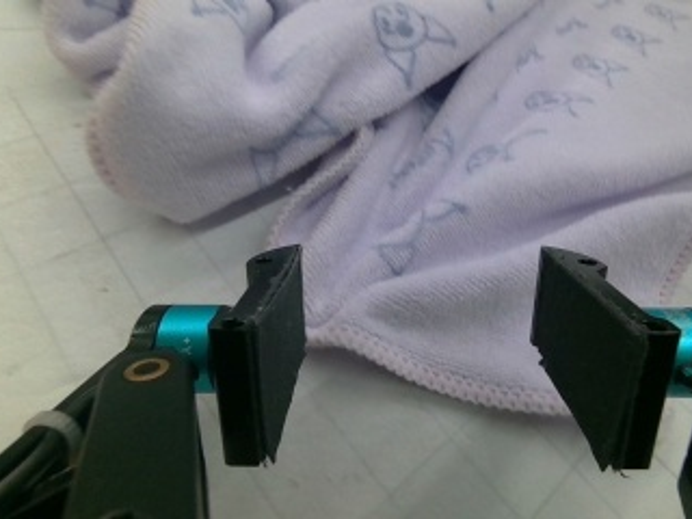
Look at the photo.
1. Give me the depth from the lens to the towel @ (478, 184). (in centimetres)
13.5 centimetres
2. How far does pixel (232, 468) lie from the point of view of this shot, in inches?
3.9 inches
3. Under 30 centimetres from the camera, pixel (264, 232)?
yes
